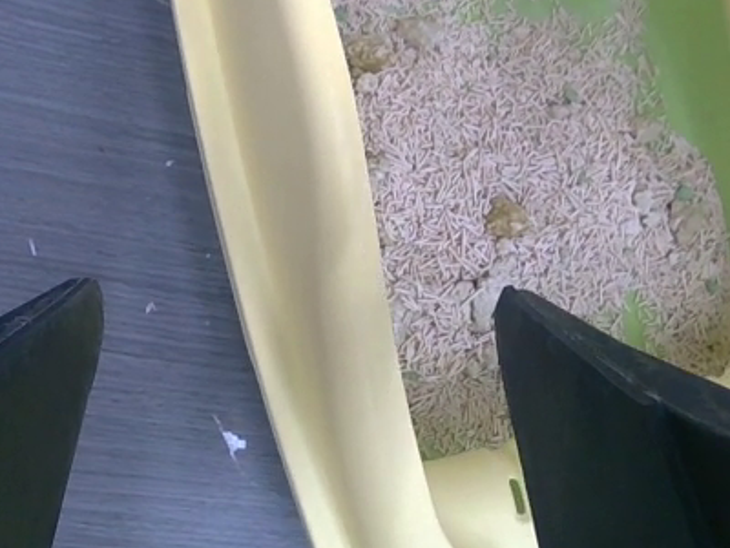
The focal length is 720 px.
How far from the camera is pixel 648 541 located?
89mm

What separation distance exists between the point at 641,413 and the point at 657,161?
314 millimetres

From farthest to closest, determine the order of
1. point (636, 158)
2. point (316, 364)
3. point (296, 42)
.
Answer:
point (636, 158), point (316, 364), point (296, 42)

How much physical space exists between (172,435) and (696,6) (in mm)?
329

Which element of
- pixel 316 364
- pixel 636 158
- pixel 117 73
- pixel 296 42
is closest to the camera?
pixel 296 42

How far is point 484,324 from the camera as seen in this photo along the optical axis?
33.1 cm

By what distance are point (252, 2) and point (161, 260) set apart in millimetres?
139

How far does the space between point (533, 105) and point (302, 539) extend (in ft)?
0.756

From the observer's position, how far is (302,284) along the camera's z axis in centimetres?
22.0

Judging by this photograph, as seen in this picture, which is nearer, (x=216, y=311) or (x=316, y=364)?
(x=316, y=364)

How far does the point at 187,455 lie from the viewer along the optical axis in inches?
12.06

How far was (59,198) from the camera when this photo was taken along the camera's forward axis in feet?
0.978

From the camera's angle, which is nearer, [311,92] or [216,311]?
[311,92]

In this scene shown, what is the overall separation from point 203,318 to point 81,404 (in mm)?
178

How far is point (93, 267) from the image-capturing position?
300 millimetres

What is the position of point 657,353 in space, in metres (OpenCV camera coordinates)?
(0.143, 0.038, 0.365)

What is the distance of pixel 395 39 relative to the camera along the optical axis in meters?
0.335

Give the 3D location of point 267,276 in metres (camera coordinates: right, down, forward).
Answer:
(-0.033, 0.001, 0.237)

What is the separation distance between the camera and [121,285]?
0.995 feet

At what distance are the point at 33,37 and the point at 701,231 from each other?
33.7cm

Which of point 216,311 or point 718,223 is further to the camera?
point 718,223

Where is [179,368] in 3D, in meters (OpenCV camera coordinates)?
(-0.081, 0.041, 0.308)

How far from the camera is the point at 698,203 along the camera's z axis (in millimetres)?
376
